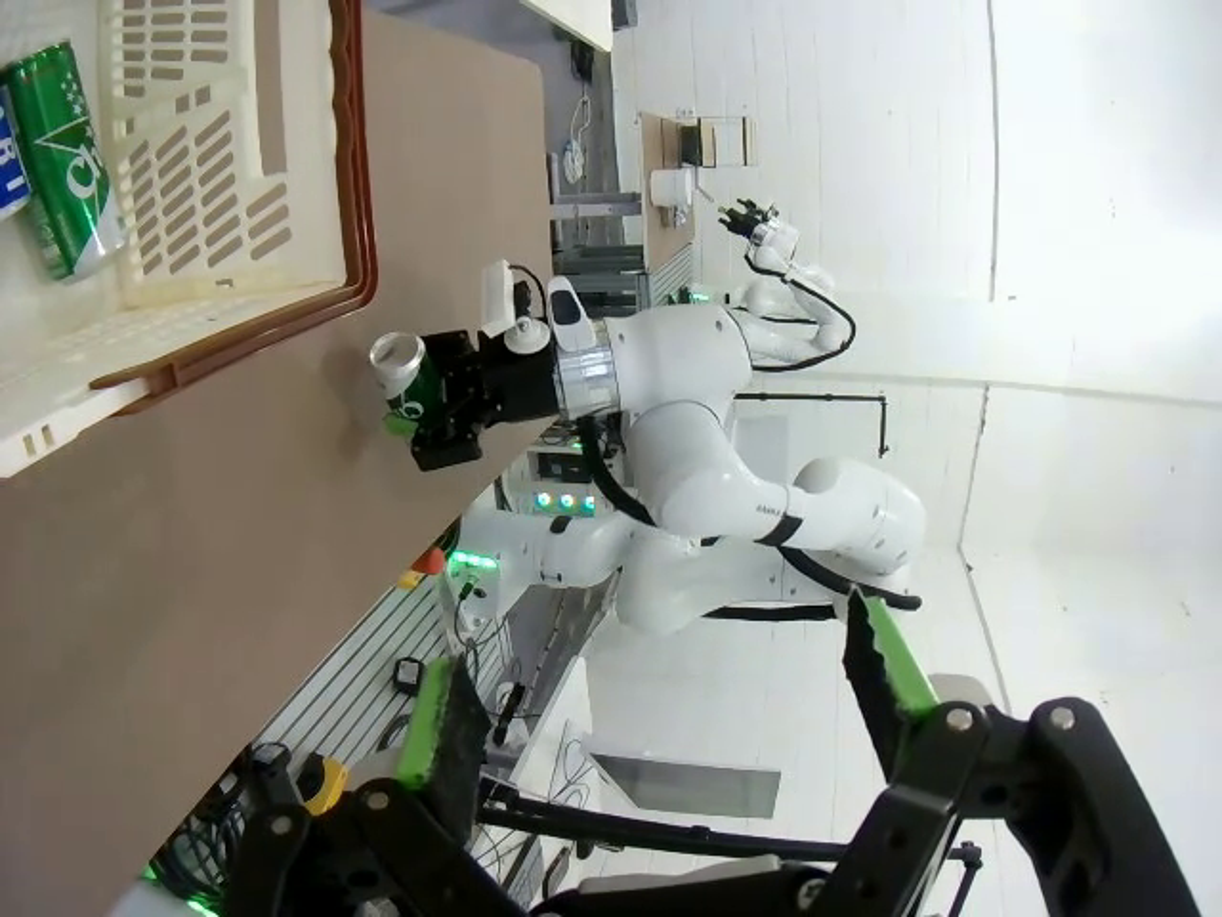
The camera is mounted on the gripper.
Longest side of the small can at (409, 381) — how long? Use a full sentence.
Tip to tip, the small can at (409, 381) measures about 8.5 centimeters.

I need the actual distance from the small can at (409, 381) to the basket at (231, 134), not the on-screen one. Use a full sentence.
The Euclidean distance from the small can at (409, 381) to the basket at (231, 134) measures 30.2 centimeters.

